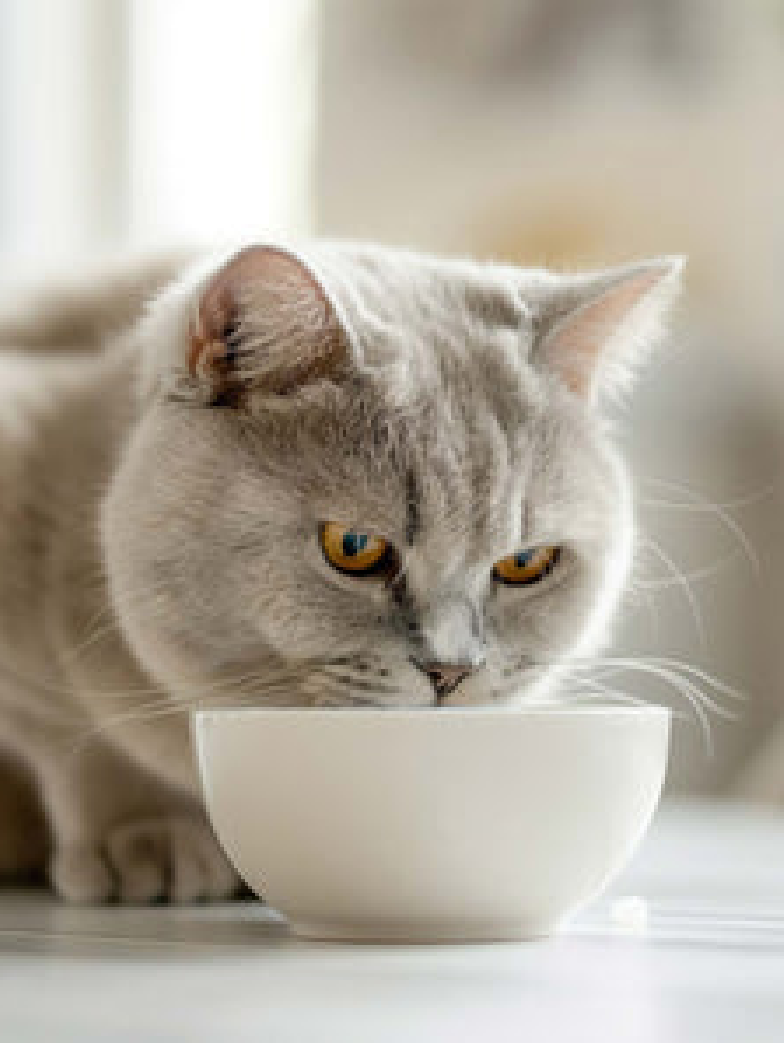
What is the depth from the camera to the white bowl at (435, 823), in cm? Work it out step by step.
Opposite edges: (198, 775), (668, 775)
True size parallel to the image plane ≈ 17.1 cm
Size in pixels = 668 - 198 = 470 px
Focal length ≈ 2190 px
Distance from the camera = focal length × true size / size in pixels = 2190 × 17.1 / 470 = 79.7 cm
